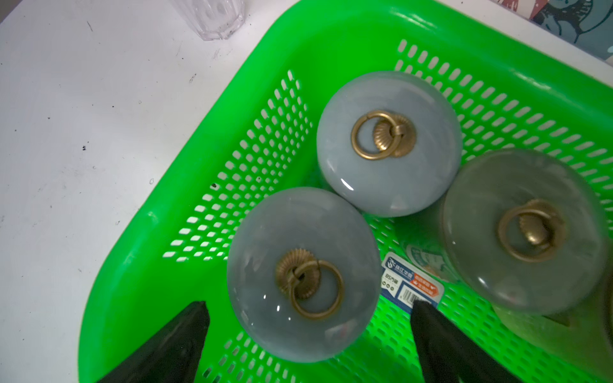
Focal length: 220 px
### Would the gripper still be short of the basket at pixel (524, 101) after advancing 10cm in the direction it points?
No.

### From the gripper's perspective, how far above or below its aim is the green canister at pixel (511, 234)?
Up by 2.5cm.

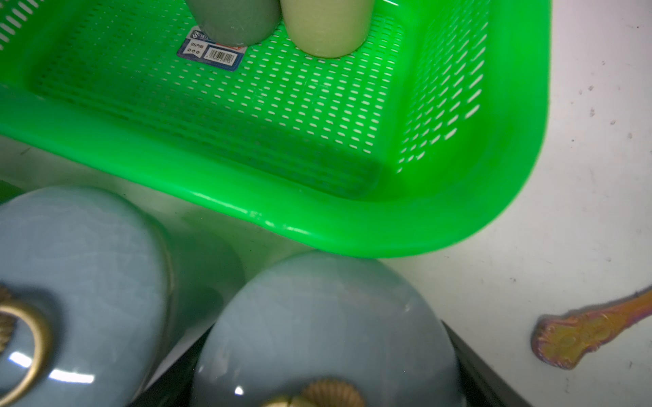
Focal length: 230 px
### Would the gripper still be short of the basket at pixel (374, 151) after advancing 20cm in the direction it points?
No.

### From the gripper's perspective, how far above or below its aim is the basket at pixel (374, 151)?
Up by 4.1cm.

